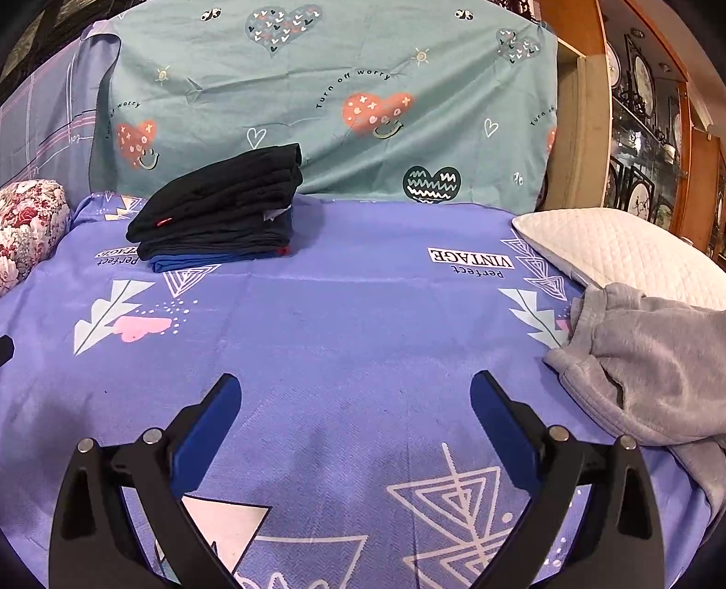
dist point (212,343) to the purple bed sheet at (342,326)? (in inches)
5.5 inches
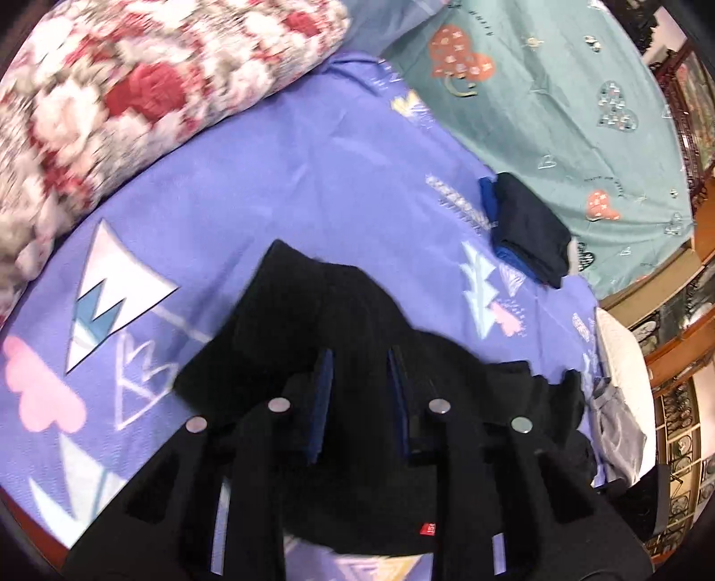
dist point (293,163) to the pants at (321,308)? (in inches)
7.7 inches
